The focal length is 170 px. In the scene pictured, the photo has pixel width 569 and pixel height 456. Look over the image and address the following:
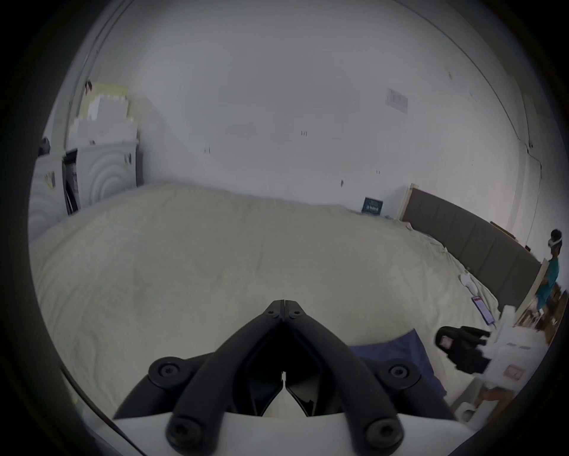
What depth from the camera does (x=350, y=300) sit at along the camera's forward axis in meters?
0.36

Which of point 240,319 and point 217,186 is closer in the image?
point 240,319

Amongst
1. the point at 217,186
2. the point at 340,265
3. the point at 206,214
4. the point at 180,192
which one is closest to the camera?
the point at 340,265

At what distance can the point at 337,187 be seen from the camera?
3.773 ft

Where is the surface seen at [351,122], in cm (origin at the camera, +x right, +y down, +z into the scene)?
(46.1, -73.6, 95.5)

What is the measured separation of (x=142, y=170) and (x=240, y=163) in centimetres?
89.5

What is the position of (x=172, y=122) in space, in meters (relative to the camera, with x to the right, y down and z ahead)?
(-0.829, -0.782, 0.898)

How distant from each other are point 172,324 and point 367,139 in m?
1.37

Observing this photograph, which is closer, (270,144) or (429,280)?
(429,280)

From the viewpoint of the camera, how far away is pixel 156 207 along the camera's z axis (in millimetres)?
606

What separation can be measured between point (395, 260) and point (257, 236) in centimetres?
52.8

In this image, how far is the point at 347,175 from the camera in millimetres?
1115

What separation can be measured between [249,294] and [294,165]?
37.34 inches

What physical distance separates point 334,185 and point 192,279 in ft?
3.54

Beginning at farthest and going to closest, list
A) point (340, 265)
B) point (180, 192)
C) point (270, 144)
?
point (270, 144) > point (180, 192) > point (340, 265)

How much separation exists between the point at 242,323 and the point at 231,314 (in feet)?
0.09

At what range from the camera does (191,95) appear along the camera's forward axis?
2.712ft

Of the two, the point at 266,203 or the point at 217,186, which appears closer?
the point at 266,203

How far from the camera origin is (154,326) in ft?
0.66

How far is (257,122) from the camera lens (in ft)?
3.13

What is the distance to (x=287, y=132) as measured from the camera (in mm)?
991

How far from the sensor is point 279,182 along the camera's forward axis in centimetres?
112.4

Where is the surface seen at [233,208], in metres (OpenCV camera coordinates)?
(-0.237, -0.091, 0.750)
